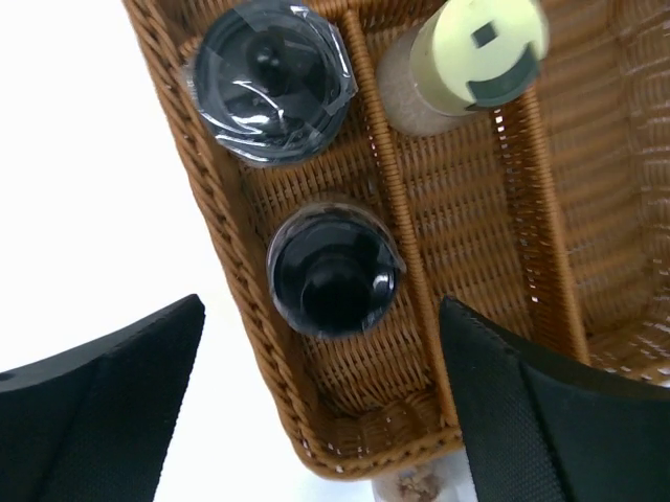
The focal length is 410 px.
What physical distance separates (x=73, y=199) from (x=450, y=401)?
0.279 m

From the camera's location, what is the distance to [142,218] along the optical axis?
0.918 ft

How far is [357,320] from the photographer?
0.551ft

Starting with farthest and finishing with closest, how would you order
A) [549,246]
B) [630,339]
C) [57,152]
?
[630,339] > [57,152] > [549,246]

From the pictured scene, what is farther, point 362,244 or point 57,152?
point 57,152

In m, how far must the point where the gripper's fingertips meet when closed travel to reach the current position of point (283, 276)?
0.030

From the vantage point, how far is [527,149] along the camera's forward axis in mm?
241

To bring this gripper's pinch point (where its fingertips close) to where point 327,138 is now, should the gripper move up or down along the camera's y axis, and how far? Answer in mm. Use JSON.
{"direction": "up", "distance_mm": 64}

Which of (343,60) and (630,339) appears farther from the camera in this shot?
(630,339)

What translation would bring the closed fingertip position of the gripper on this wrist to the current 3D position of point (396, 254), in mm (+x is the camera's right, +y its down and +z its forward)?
(32, -17, 29)

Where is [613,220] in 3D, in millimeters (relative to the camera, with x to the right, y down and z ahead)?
(200, -25, 292)

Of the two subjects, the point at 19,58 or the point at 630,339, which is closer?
the point at 19,58

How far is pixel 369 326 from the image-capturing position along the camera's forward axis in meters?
0.175

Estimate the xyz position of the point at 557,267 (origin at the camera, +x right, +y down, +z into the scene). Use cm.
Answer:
(13.4, 0.8, 24.6)

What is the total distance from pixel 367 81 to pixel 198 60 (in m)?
0.094

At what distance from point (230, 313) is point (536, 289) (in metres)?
0.216

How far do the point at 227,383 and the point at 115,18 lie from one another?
0.257 meters

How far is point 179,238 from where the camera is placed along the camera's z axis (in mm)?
284

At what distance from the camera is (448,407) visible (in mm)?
256

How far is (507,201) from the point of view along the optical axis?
0.285 metres

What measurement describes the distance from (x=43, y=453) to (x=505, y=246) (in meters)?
0.284

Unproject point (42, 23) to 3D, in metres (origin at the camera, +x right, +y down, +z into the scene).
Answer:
(-0.181, -0.143, 0.252)

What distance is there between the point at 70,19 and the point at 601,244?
15.17 inches

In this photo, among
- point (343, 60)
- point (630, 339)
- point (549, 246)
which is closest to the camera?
point (343, 60)

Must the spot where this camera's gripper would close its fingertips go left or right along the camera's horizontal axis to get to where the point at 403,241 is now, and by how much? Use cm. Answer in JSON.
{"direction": "right", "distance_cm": 4.5}

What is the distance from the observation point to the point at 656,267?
292mm

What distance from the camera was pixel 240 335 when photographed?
0.989 feet
